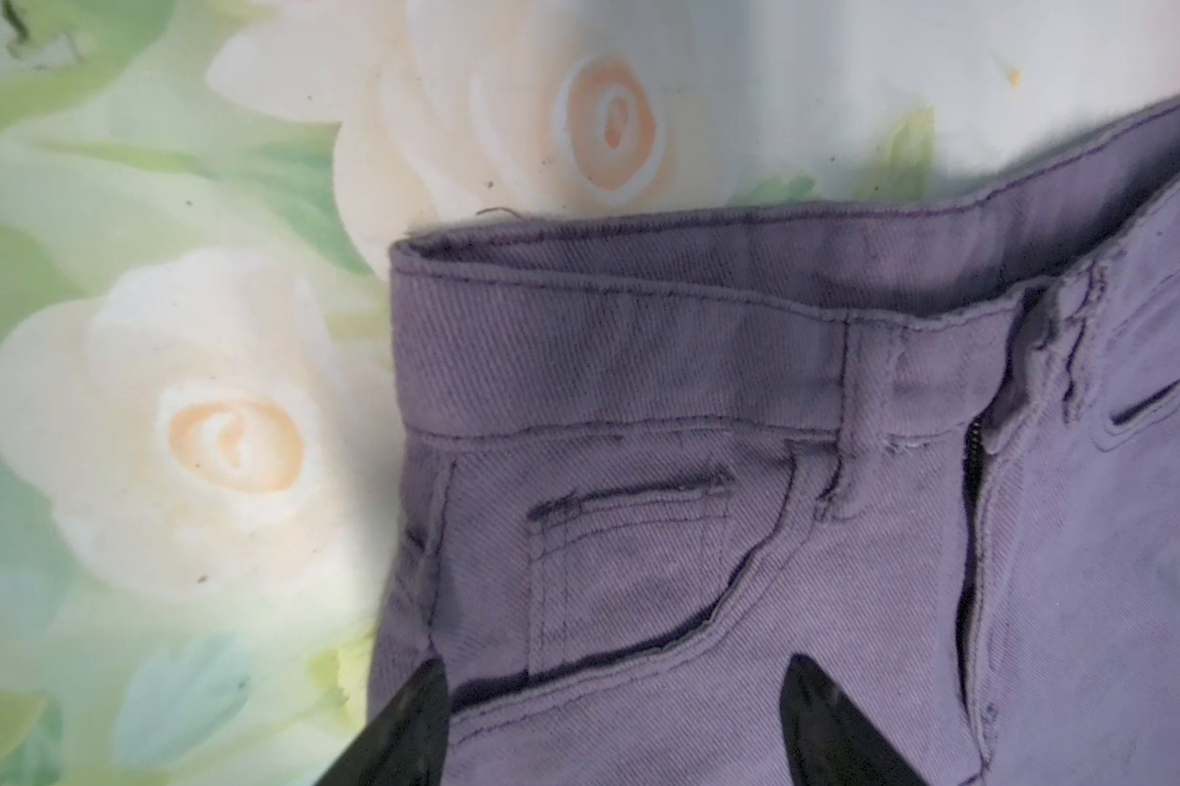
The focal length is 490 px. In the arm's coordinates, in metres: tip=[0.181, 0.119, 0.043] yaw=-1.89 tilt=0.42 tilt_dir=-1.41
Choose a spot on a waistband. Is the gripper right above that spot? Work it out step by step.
Waistband: at (687, 319)
Going straight down, the gripper lands at: (569, 584)
Error right in the picture ≈ 0.032 m
Error up in the picture ≈ 0.057 m
Picture right, in the arm's axes = (cos(yaw), sin(yaw)) = (cos(-1.89), sin(-1.89)) = (-0.314, -0.949)
Picture up, in the arm's axes = (-sin(yaw), cos(yaw)) = (0.949, -0.314)
Move = error right × picture right + error up × picture up = 0.032 × (-0.314, -0.949) + 0.057 × (0.949, -0.314) = (0.044, -0.048) m
Goal = tip + move = (0.181, 0.119) + (0.044, -0.048) = (0.225, 0.071) m
Distance to move = √(0.044² + (-0.048)²) = 0.065 m
Lined up (within 0.02 m)? 0.065 ≥ 0.02, so no
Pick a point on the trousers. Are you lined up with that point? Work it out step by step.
Trousers: at (872, 437)
Going straight down, the gripper lands at: (569, 584)
Error right in the picture ≈ 0.086 m
Error up in the picture ≈ 0.024 m
Picture right, in the arm's axes = (cos(yaw), sin(yaw)) = (cos(-1.89), sin(-1.89)) = (-0.314, -0.949)
Picture up, in the arm's axes = (-sin(yaw), cos(yaw)) = (0.949, -0.314)
Move = error right × picture right + error up × picture up = 0.086 × (-0.314, -0.949) + 0.024 × (0.949, -0.314) = (-0.004, -0.089) m
Goal = tip + move = (0.181, 0.119) + (-0.004, -0.089) = (0.177, 0.030) m
Distance to move = √((-0.004)² + (-0.089)²) = 0.089 m
Lined up (within 0.02 m)? 0.089 ≥ 0.02, so no
